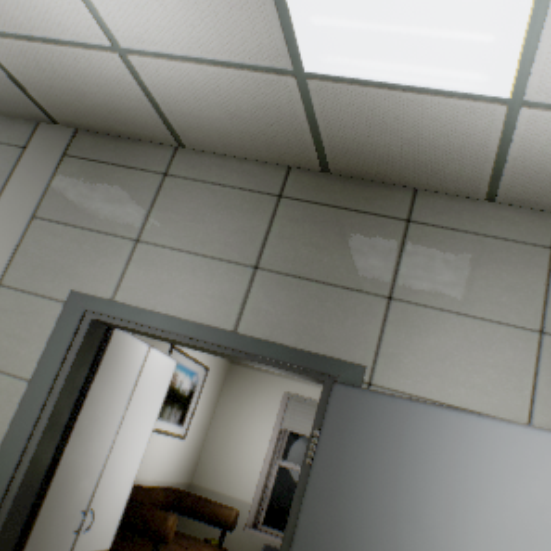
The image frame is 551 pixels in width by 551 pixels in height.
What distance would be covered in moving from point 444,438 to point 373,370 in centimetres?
56

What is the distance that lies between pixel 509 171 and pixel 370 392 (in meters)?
1.35

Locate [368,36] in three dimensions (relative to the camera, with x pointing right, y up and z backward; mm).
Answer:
(392, 1005, -2363)

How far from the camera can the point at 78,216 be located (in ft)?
13.0

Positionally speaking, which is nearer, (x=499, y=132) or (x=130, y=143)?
(x=499, y=132)

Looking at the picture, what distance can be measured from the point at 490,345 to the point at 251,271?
141 cm

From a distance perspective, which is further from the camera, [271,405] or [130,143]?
[271,405]

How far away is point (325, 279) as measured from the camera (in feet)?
11.4

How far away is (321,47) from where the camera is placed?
2.52m

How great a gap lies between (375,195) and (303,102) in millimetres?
841

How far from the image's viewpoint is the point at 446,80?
248 centimetres

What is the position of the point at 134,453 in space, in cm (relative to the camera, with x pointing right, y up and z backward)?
(-108, -136, -490)

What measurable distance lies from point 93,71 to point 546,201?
8.71ft

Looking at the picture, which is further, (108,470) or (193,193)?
(108,470)

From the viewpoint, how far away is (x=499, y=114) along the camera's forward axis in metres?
2.59

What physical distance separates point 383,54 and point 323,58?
0.29 m

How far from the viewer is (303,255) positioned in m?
3.55

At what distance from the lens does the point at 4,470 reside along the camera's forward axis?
3479 mm

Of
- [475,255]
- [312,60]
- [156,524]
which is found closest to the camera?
[312,60]

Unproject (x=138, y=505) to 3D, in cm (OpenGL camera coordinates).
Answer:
(-115, -193, -541)

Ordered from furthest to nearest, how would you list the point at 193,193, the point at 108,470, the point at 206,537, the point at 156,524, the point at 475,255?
the point at 206,537, the point at 156,524, the point at 108,470, the point at 193,193, the point at 475,255

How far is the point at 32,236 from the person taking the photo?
13.1 feet

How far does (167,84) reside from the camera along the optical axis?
10.6ft
